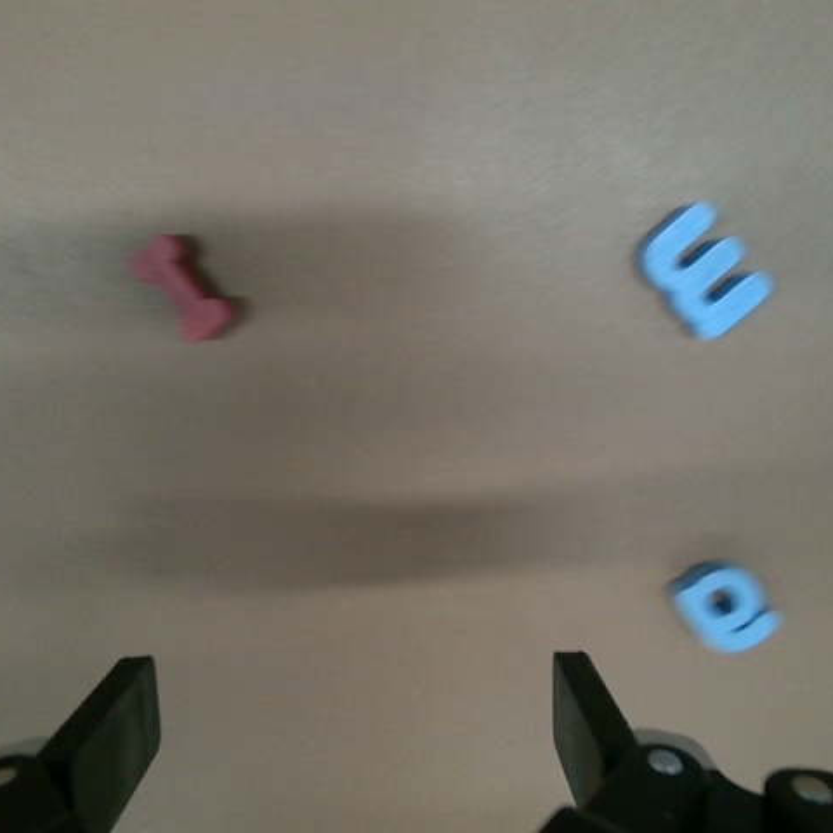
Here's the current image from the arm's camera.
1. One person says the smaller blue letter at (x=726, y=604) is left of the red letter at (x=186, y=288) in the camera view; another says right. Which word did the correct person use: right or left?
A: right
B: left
A
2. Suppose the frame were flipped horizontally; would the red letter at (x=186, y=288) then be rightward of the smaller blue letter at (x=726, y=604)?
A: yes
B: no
A
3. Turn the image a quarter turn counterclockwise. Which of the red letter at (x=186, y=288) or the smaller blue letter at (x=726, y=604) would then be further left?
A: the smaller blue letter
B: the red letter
B
